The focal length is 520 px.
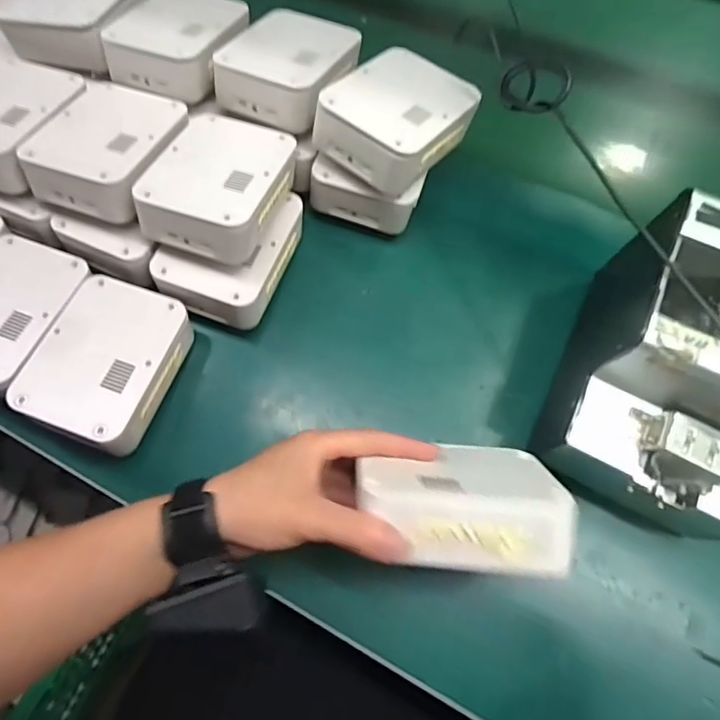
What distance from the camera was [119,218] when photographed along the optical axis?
1.310 feet

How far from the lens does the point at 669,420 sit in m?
0.364

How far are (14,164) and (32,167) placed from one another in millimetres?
17

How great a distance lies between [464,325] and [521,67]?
217 millimetres

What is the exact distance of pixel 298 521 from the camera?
32.9cm

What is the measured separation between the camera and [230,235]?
0.380 metres

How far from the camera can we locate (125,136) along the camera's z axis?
0.398m

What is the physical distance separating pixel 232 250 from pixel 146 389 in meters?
0.126

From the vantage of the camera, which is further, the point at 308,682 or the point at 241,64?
the point at 308,682

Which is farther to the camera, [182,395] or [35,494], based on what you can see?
[35,494]

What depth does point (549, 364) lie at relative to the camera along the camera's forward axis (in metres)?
0.470

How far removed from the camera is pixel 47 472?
1.028 meters

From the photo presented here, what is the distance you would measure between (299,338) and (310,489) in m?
0.167

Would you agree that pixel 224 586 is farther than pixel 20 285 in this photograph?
No

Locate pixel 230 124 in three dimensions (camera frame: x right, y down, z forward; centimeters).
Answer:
(-11.6, -21.0, 43.5)

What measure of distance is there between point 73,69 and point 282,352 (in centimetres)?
34.0

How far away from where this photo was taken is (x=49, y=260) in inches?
16.68

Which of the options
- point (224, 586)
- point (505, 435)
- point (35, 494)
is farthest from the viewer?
point (35, 494)

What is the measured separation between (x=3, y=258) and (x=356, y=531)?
14.65 inches

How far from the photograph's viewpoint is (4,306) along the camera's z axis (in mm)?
404

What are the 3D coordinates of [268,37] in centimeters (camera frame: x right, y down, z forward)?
(-8.2, -29.1, 43.4)

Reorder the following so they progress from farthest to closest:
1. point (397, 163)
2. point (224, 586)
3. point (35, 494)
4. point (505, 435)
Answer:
point (35, 494) > point (505, 435) > point (397, 163) > point (224, 586)

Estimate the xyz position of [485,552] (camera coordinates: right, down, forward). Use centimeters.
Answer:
(6.9, 10.8, 32.8)
